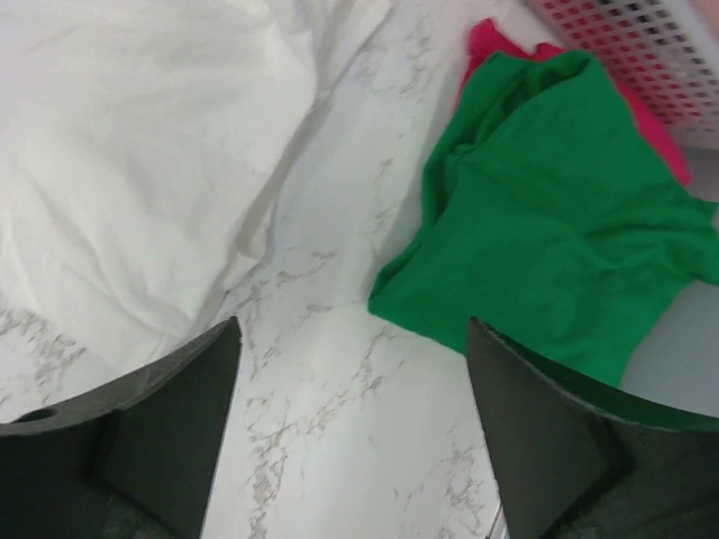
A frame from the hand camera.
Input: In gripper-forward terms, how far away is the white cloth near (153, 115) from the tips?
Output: 0.117 m
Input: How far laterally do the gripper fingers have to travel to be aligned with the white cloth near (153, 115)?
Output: left 0.098 m
